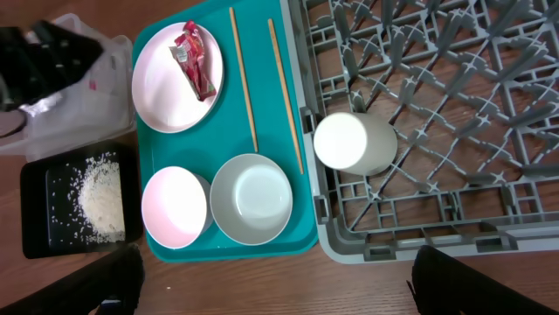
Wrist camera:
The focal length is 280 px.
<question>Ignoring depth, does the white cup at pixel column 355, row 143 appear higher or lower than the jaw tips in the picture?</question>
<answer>Higher.</answer>
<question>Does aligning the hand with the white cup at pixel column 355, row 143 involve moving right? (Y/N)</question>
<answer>Y.</answer>
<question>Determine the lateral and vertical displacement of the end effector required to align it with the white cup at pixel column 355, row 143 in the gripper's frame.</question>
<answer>Right by 73 millimetres / down by 31 millimetres.</answer>
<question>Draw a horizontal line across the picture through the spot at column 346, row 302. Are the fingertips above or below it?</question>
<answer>Above.</answer>
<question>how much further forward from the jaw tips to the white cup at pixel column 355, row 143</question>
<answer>Approx. 180 millimetres.</answer>
